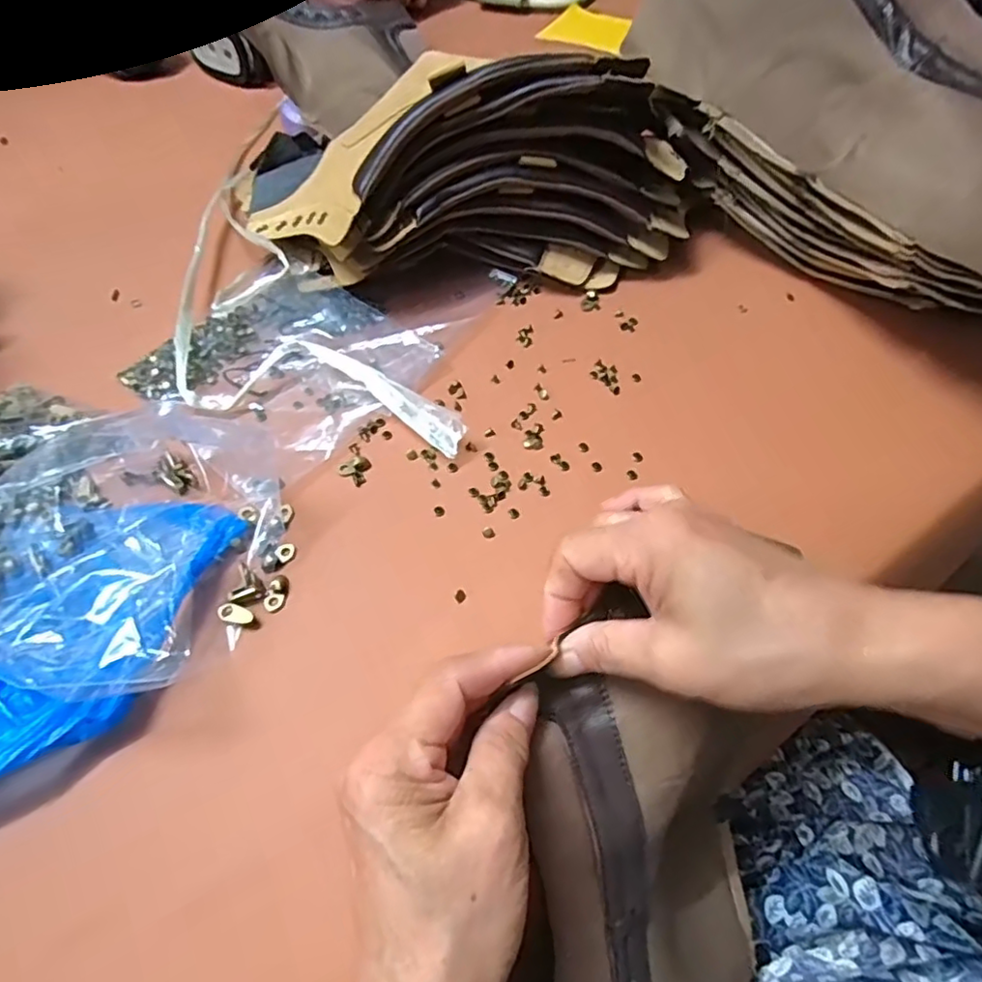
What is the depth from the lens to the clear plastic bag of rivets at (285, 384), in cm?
38.7
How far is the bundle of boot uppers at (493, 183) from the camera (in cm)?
39.6
